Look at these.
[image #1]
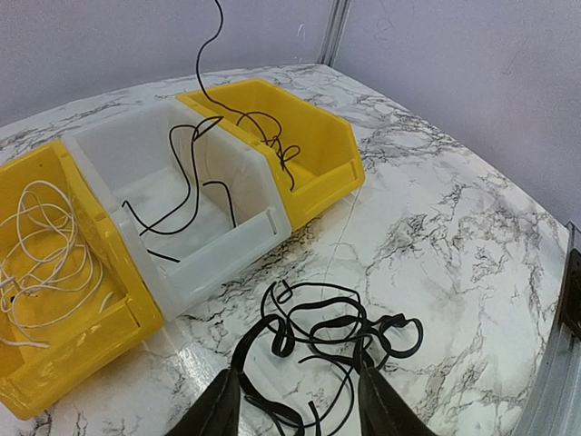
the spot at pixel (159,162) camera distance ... 30.3 cm
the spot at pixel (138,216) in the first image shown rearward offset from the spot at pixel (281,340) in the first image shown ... 5.5 cm
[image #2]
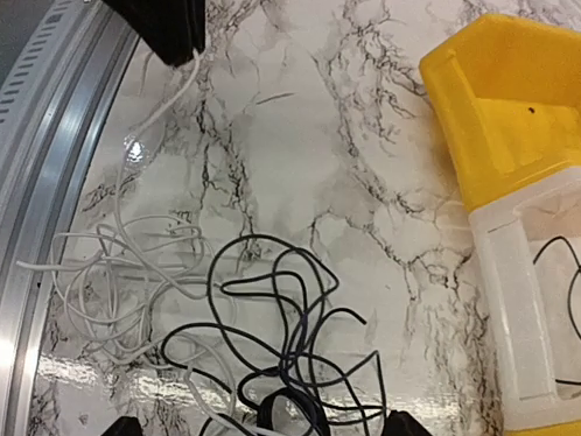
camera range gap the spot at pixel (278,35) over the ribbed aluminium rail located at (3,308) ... 10.4 cm
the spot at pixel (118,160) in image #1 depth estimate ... 26.0 cm
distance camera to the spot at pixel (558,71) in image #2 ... 25.5 cm
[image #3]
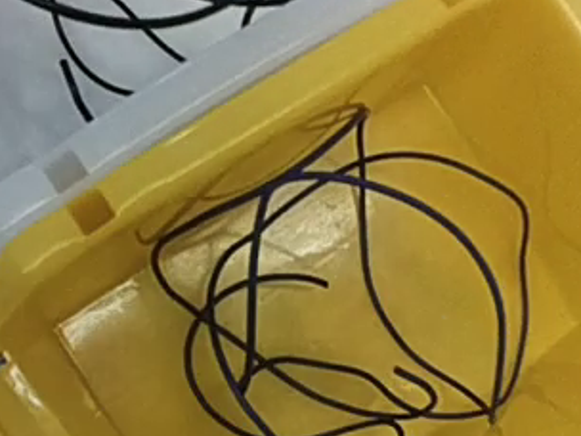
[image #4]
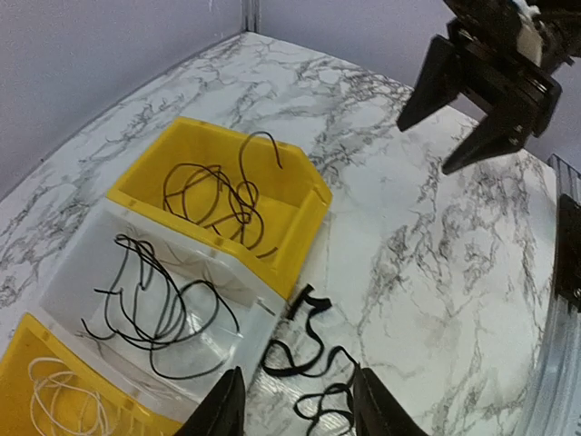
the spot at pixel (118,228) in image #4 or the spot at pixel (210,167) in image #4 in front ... The spot at pixel (118,228) in image #4
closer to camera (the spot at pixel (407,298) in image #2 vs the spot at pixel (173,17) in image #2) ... The spot at pixel (173,17) in image #2
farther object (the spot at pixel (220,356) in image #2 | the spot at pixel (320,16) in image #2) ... The spot at pixel (320,16) in image #2
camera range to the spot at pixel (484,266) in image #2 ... 20.0 cm
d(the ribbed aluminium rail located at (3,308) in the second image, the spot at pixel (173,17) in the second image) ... 20.5 cm
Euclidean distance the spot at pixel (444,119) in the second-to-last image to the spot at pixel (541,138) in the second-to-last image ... 4.4 cm
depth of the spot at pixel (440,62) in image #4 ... 18.4 cm
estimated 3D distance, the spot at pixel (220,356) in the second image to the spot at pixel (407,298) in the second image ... 10.8 cm
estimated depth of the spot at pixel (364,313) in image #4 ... 27.2 cm
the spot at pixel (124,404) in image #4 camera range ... 15.0 cm
